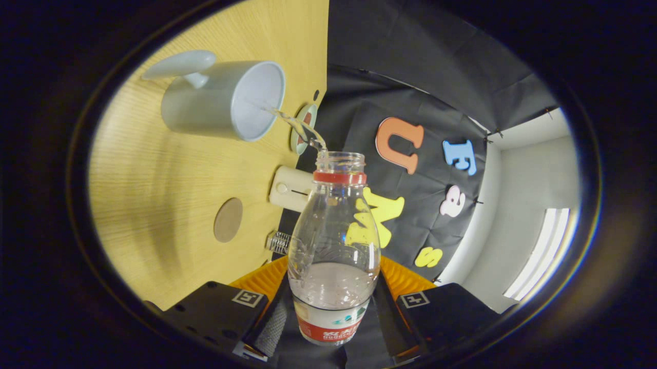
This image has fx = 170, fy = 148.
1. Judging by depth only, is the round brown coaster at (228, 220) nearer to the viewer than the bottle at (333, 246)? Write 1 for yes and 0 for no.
0
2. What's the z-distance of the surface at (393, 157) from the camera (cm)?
83.3
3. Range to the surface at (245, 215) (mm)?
321
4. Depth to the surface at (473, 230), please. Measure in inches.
40.9
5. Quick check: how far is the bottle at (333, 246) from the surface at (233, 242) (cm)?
29.3
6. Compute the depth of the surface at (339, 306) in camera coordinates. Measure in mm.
80
